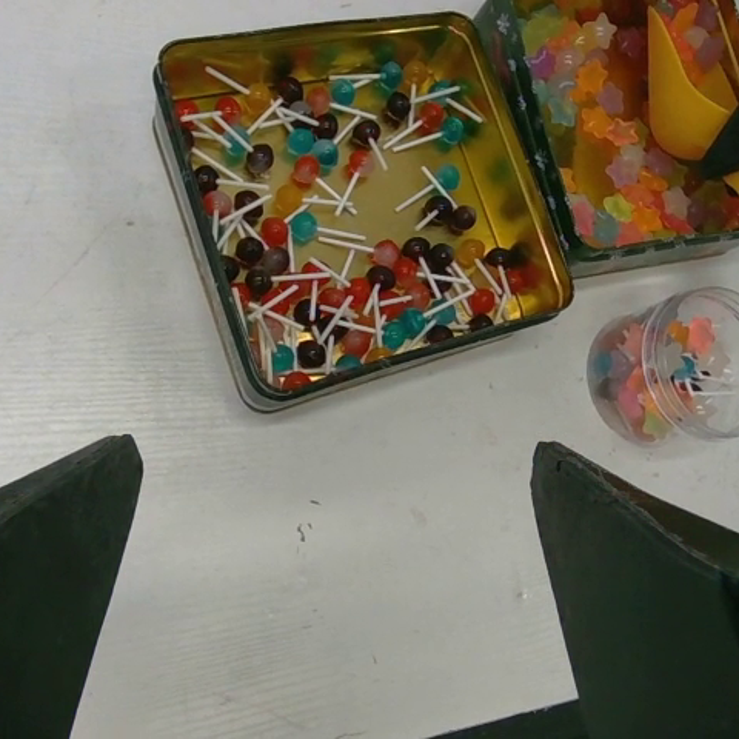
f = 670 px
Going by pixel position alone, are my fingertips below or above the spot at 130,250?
Below.
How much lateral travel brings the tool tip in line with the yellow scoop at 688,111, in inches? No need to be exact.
Right: 8 in.
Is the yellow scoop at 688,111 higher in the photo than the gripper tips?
Yes.
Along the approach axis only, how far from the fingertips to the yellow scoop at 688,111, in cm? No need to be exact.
Approx. 28 cm.
